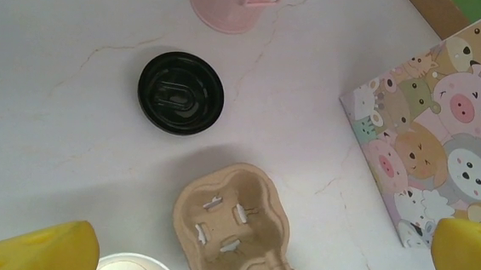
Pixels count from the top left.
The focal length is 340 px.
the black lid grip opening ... 9cm.
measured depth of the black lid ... 36cm.
